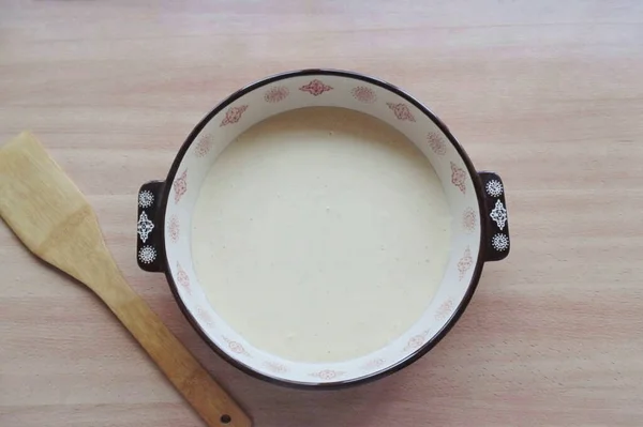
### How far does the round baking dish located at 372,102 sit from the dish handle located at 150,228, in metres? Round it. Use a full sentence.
The actual distance between the dish handle located at 150,228 and the round baking dish located at 372,102 is close to 0.20 m.

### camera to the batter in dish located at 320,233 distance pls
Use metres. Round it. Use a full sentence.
The distance from the camera to the batter in dish located at 320,233 is 0.91 m.

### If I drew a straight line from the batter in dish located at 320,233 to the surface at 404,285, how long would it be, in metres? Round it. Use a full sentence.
The straight-line distance between the batter in dish located at 320,233 and the surface at 404,285 is 0.08 m.

